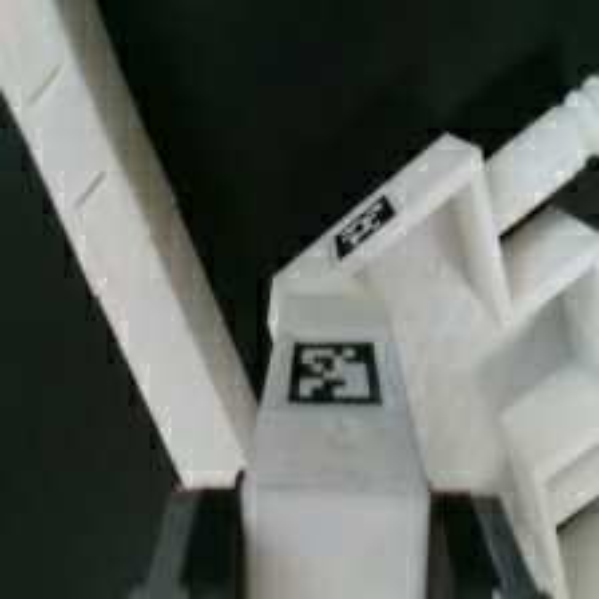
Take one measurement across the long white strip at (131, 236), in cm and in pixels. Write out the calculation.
Real size ~ 3.5 cm
Opposite edges: (78, 259), (179, 217)
Size in pixels = sqrt((179 - 78)**2 + (259 - 217)**2) = 109 px
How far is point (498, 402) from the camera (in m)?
0.171
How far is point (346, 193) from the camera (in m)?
0.158
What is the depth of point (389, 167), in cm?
15.7
